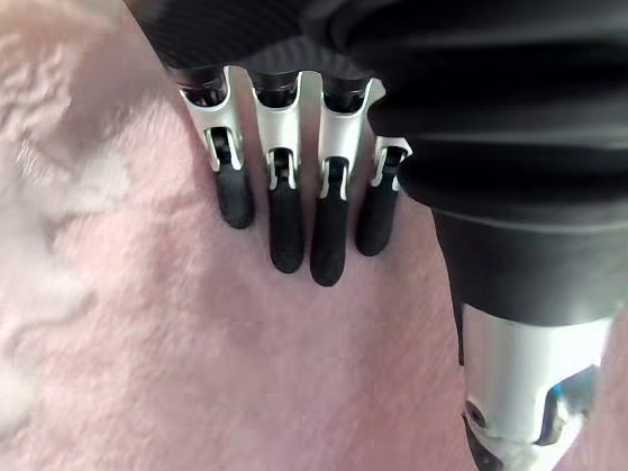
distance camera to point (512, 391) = 7 cm.
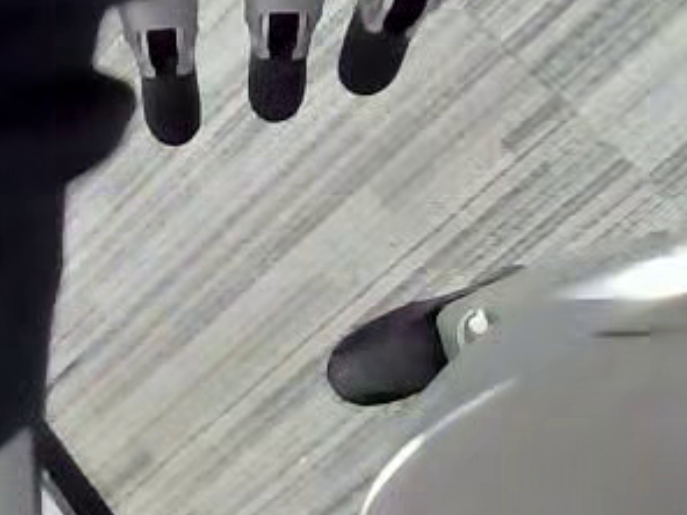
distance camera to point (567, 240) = 62 cm.
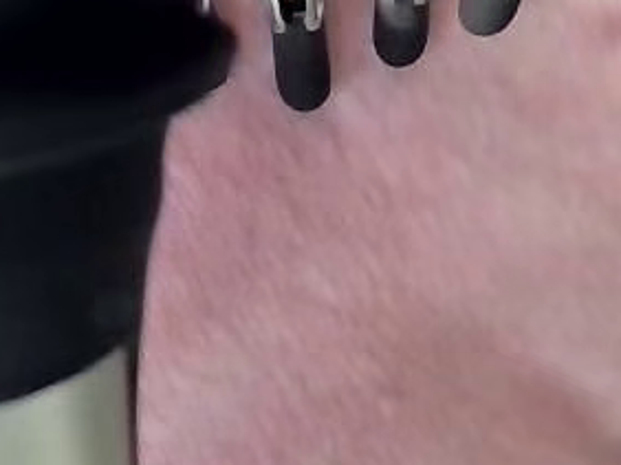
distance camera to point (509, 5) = 18 cm.
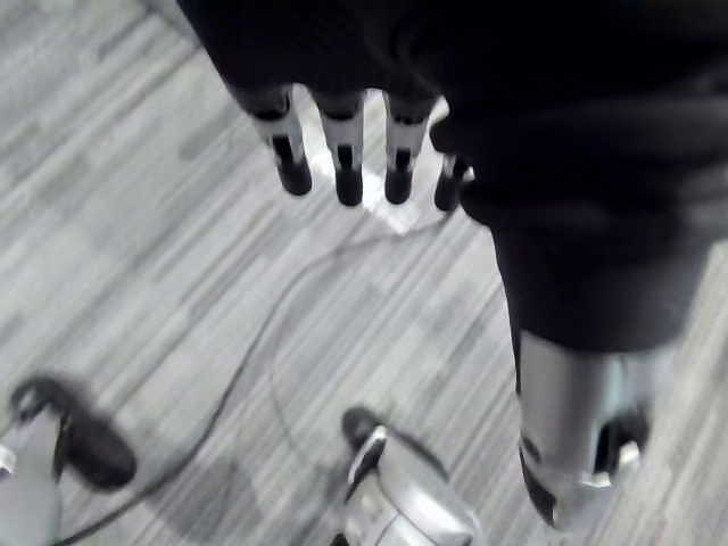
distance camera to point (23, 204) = 56 cm.
